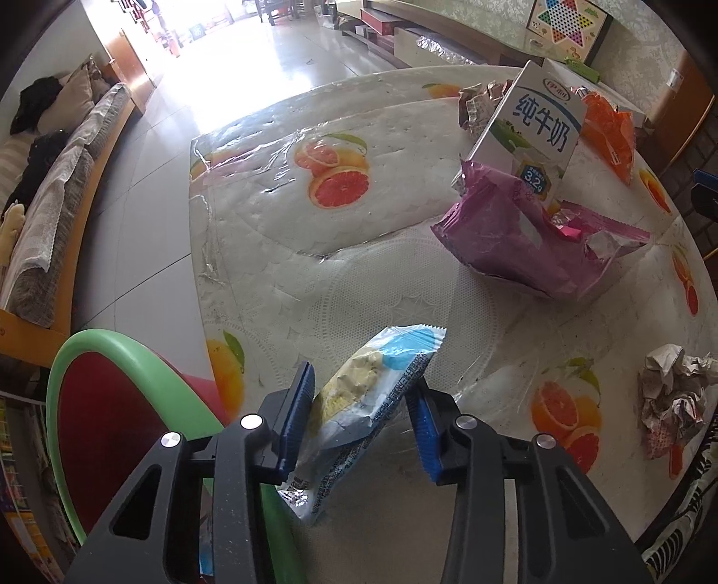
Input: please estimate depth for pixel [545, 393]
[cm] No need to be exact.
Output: 12
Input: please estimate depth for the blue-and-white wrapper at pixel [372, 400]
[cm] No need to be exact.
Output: 9
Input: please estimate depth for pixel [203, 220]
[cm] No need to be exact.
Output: 17
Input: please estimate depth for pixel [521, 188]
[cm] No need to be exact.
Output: 10
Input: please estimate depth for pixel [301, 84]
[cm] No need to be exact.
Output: 100
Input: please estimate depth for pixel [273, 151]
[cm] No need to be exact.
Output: 19
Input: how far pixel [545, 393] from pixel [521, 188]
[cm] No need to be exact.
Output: 11
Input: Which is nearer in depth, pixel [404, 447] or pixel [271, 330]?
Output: pixel [404, 447]
